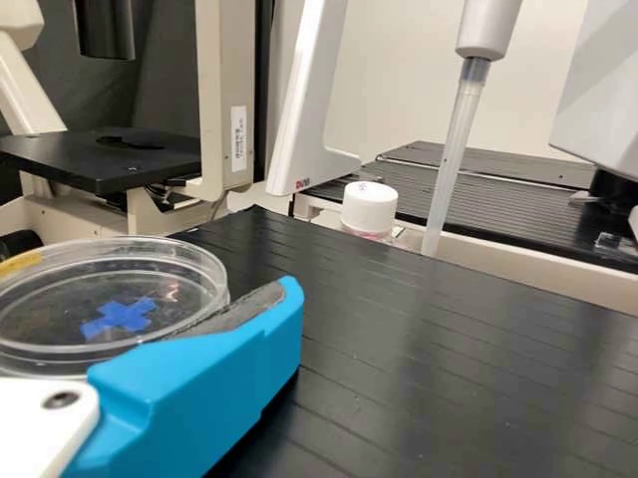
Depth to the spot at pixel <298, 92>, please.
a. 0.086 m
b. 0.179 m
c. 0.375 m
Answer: c.
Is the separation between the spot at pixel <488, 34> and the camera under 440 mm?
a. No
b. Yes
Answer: b.
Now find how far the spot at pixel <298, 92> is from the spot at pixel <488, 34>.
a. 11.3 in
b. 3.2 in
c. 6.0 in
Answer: c.
